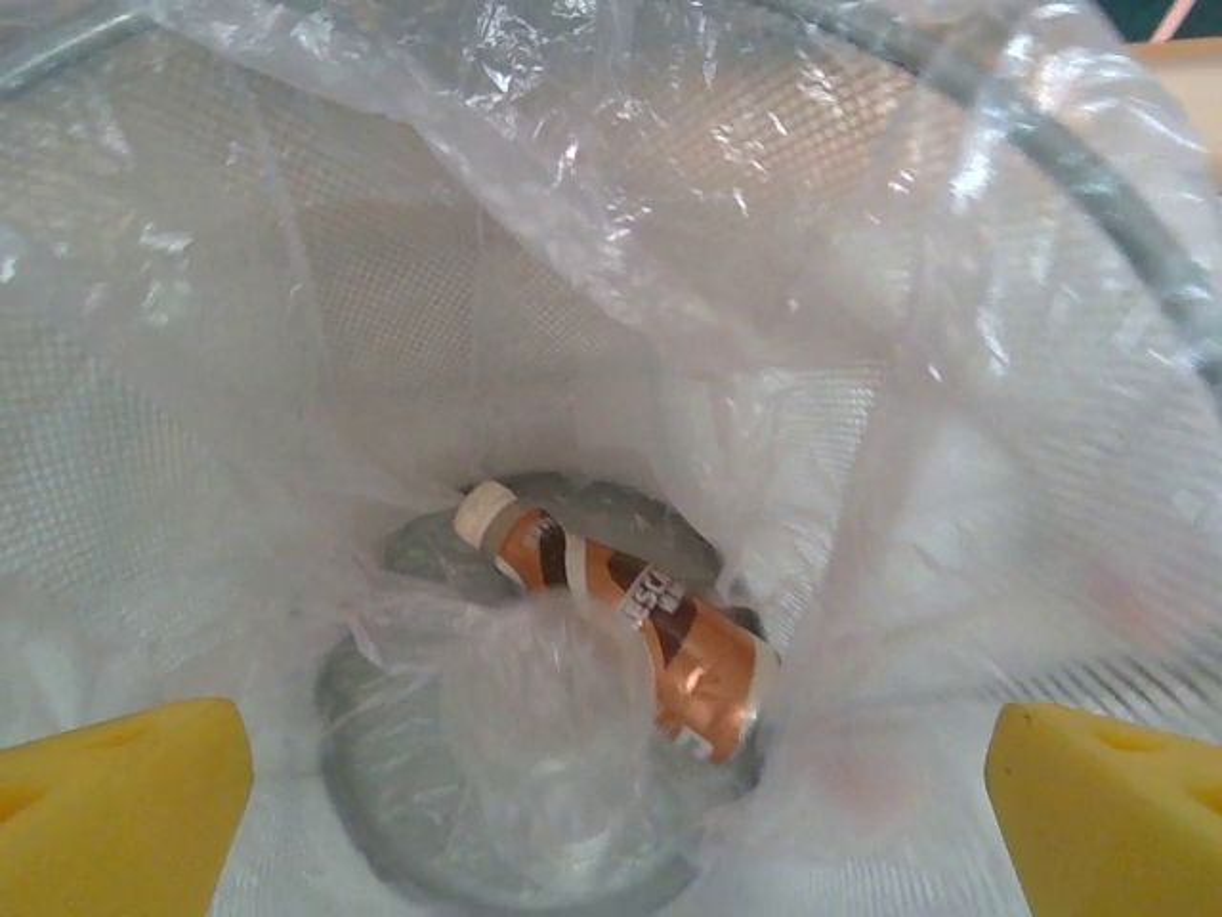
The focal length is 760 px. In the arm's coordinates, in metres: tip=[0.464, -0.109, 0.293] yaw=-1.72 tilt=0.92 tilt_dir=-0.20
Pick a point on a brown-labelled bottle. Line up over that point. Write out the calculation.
Brown-labelled bottle: pixel (631, 610)
Going straight down, the gripper lands at: (575, 803)
Gap right in the picture ≈ 0.021 m
Gap up in the picture ≈ 0.074 m
Picture right, in the arm's axes = (cos(yaw), sin(yaw)) = (cos(-1.72), sin(-1.72)) = (-0.149, -0.989)
Picture up, in the arm's axes = (-sin(yaw), cos(yaw)) = (0.989, -0.149)
Move = gap right × picture right + gap up × picture up = 0.021 × (-0.149, -0.989) + 0.074 × (0.989, -0.149) = (0.070, -0.032) m
Target = tip + move = (0.464, -0.109) + (0.070, -0.032) = (0.534, -0.141) m
Length of the move = √(0.070² + (-0.032)²) = 0.077 m
Already lined up (within 0.02 m)? 0.077 ≥ 0.02, so no
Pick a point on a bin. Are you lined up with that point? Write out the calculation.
Bin: pixel (210, 325)
Going straight down, the gripper lands at: (575, 803)
Gap right in the picture ≈ -0.098 m
Gap up in the picture ≈ 0.104 m
Picture right, in the arm's axes = (cos(yaw), sin(yaw)) = (cos(-1.72), sin(-1.72)) = (-0.149, -0.989)
Picture up, in the arm's axes = (-sin(yaw), cos(yaw)) = (0.989, -0.149)
Move = gap right × picture right + gap up × picture up = -0.098 × (-0.149, -0.989) + 0.104 × (0.989, -0.149) = (0.117, 0.081) m
Target = tip + move = (0.464, -0.109) + (0.117, 0.081) = (0.581, -0.028) m
Length of the move = √(0.117² + 0.081²) = 0.142 m
Lined up (within 0.02 m)? 0.142 ≥ 0.02, so no
